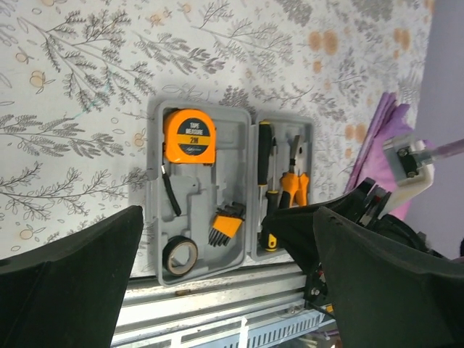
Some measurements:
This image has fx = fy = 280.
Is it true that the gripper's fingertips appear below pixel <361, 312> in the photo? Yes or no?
no
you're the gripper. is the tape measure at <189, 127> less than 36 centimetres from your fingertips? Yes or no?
yes
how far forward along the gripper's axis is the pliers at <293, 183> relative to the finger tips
16.9 centimetres
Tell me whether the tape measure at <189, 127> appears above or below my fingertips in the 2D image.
above
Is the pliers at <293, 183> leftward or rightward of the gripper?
right
